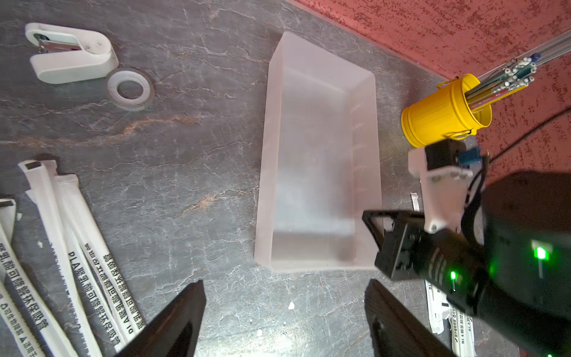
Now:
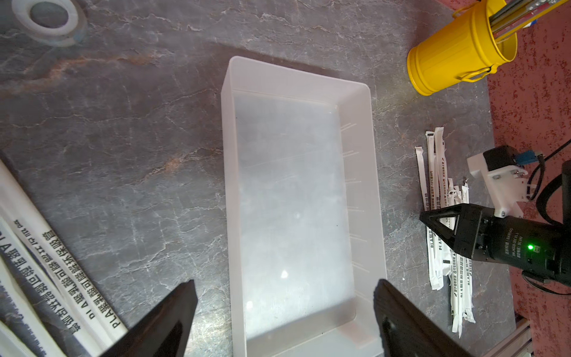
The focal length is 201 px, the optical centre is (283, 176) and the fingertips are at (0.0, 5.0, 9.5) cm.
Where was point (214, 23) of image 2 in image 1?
[245, 91]
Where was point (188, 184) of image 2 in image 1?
[216, 219]
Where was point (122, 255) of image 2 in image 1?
[158, 278]
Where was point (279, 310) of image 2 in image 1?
[286, 340]
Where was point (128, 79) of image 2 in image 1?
[178, 134]
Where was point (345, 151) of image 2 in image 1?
[355, 187]
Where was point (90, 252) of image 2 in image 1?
[135, 274]
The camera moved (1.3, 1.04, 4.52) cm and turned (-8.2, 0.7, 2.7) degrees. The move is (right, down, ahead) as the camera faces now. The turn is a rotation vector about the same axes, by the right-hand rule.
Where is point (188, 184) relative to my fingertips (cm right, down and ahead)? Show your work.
Match in image 1: (216, 219)
Lens distortion: small
Without the rotation = (216, 219) rotated by (8.2, -0.7, -2.7) degrees = (216, 193)
Parallax in x = 216 - 188 = 28 px
Pixels from centre = 216 - 283 = -67 px
Depth = (focal length × move right - pixels from centre × move ahead) / parallax = (201 × 1.3 - (-67) × 4.52) / 28 = (261.3 - (-302.84)) / 28 = 564.14 / 28 = 20.1 cm
Right of the camera = (x - centre x) × depth / focal length = (188 - 283) × 20.1 / 201 = -9.5 cm
Down from the camera = (y - centre y) × depth / focal length = (184 - 176) × 20.1 / 201 = 0.8 cm
From the fingertips = (right, down, depth) - fingertips = (-9.5, 0.8, 20.1) - (0.0, 5.0, 9.5) = (-9.5, -4.2, 10.6) cm
Between the fingers? no
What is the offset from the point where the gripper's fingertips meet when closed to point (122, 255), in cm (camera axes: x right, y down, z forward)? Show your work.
Match in image 1: (158, 278)
Lens distortion: small
Without the rotation = (158, 278) rotated by (8.2, -0.7, -2.7) degrees = (166, 250)
Parallax in x = 166 - 122 = 44 px
Pixels from centre = 166 - 283 = -117 px
Depth = (focal length × move right - pixels from centre × move ahead) / parallax = (201 × 1.3 - (-117) × 4.52) / 44 = (261.3 - (-528.84)) / 44 = 790.14 / 44 = 18.0 cm
Right of the camera ≈ -14.5 cm
Down from the camera ≈ 6.6 cm
From the fingertips = (right, down, depth) - fingertips = (-14.5, 6.6, 18.0) - (0.0, 5.0, 9.5) = (-14.5, 1.6, 8.5) cm
Between the fingers? no
